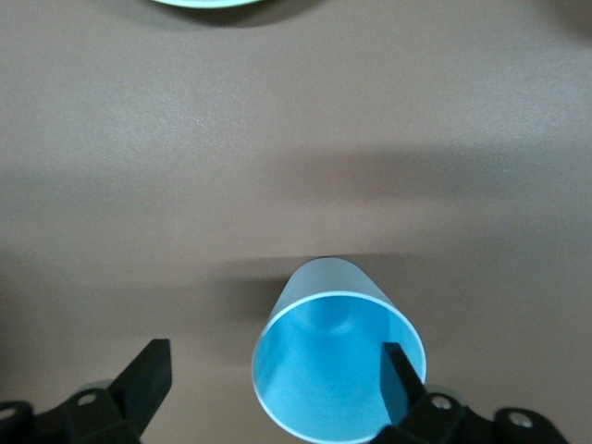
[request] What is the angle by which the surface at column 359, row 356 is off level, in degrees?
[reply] 82°.
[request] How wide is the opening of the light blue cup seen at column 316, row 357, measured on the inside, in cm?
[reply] 7 centimetres.
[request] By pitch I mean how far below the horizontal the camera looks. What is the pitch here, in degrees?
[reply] 78°.
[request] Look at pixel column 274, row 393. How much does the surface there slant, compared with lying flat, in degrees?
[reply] 89°.
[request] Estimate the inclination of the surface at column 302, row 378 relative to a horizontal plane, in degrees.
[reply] 85°.
